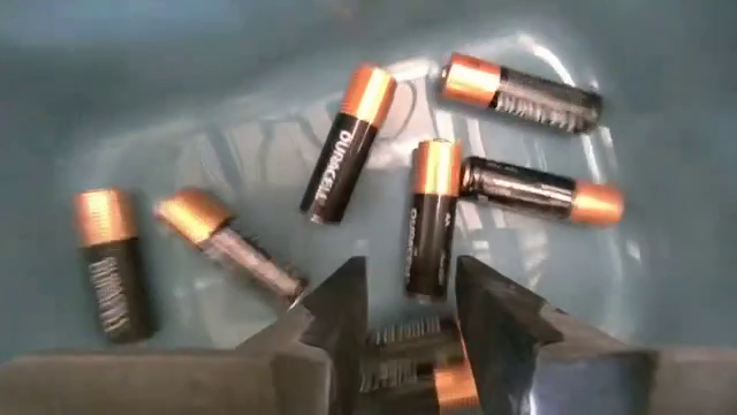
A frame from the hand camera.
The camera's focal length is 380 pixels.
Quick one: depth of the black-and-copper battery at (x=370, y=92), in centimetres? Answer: 11.4
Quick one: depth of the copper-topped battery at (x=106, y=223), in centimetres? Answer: 11.4
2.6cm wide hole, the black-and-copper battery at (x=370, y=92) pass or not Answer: yes
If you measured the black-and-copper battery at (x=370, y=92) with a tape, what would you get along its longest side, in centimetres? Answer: 5.1
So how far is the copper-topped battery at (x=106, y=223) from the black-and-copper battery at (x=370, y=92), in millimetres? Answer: 90
